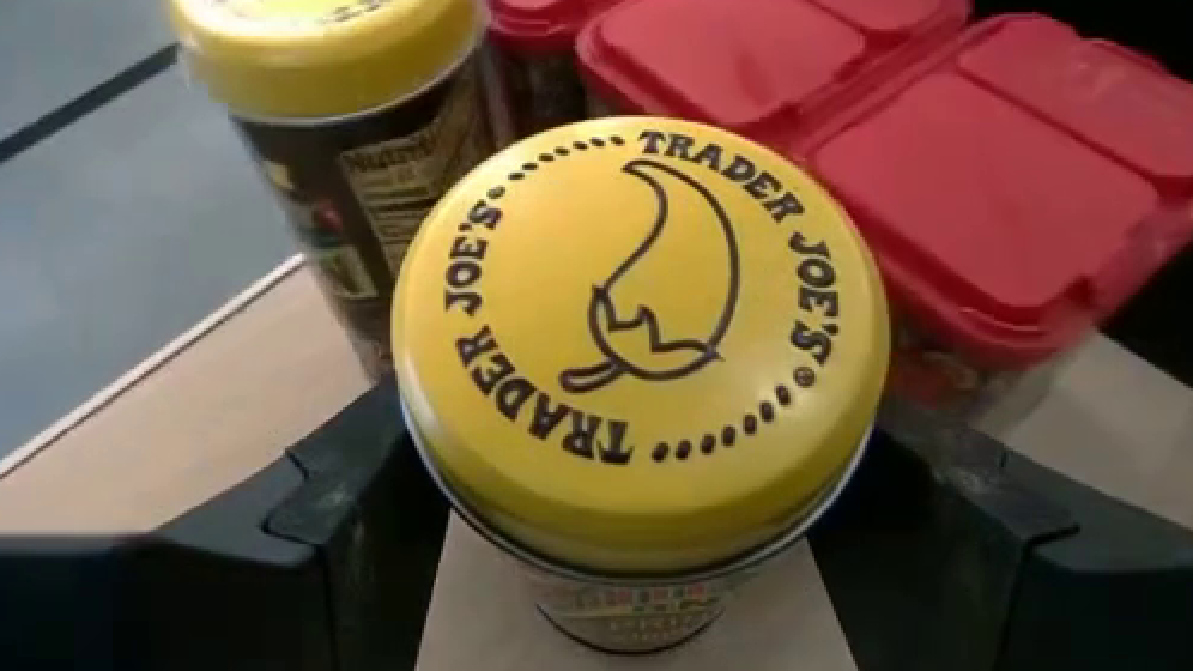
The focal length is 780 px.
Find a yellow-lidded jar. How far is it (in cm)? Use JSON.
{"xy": [640, 379], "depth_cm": 7.0}
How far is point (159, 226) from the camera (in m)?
1.458
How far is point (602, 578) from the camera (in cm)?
7.0
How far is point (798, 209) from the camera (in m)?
0.081
